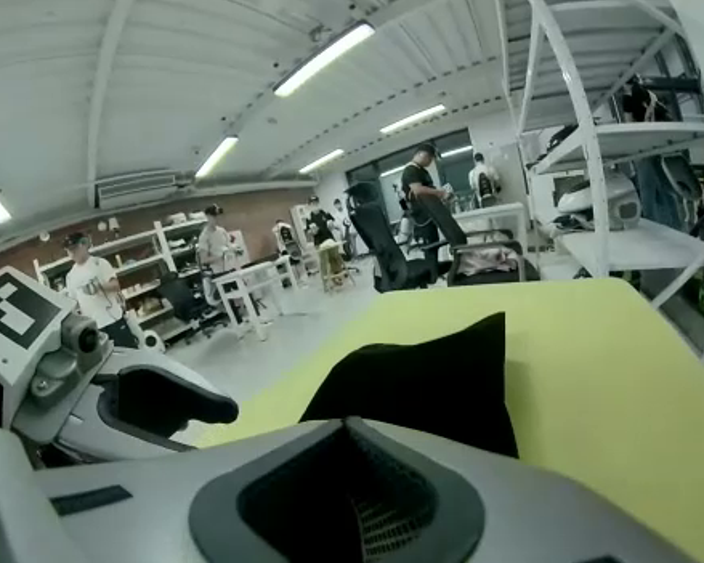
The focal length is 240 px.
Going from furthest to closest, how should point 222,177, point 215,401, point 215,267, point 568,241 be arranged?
1. point 222,177
2. point 215,267
3. point 568,241
4. point 215,401

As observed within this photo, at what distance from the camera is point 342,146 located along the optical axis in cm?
496.5

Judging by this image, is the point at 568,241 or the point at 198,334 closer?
the point at 568,241

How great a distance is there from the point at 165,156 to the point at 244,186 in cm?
192.1

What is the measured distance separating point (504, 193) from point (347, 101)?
358.5 centimetres

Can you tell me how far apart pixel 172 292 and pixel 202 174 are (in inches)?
78.92

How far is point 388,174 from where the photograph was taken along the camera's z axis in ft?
17.42

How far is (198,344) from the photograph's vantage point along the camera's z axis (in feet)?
9.92

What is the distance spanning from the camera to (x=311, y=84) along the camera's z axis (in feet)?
9.18

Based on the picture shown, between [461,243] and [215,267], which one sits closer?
[461,243]

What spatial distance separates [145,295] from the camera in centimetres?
323.6

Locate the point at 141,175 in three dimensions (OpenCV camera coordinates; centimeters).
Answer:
(-327.8, -173.5, 297.1)

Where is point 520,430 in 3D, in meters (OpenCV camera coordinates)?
(0.172, 0.147, 0.191)

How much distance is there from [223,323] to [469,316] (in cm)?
405.3

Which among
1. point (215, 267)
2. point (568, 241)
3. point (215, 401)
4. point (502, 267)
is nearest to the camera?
point (215, 401)

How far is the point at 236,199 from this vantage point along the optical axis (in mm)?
4834

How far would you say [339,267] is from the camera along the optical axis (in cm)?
372.6

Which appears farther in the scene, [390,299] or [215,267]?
[215,267]

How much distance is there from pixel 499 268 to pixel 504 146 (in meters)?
4.68

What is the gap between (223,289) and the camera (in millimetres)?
2686

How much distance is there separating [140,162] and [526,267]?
478.2 centimetres

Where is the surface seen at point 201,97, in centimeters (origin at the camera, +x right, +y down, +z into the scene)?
(-172.9, -218.9, 221.0)

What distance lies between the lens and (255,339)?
2.68 meters
